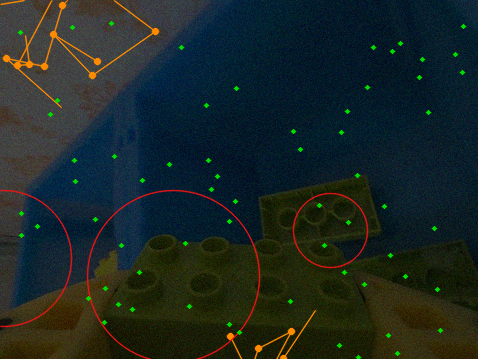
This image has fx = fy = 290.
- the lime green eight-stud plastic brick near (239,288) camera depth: 7.4 centimetres
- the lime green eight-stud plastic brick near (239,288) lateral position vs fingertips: Left by 0.1 centimetres
